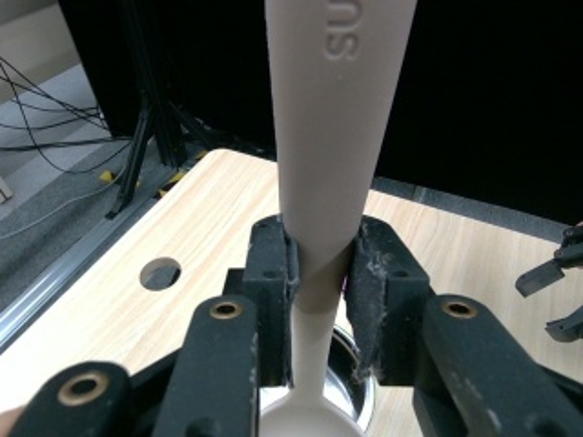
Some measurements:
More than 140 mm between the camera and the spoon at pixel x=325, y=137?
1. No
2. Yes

1

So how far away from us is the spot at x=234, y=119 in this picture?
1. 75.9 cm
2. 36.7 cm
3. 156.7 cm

3

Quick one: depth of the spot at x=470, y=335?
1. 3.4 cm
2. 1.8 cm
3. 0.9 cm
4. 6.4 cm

4

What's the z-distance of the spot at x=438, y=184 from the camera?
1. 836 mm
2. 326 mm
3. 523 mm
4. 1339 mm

4

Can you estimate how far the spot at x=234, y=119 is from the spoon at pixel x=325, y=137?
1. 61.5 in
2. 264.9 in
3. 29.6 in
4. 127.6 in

1

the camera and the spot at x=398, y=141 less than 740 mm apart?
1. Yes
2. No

2

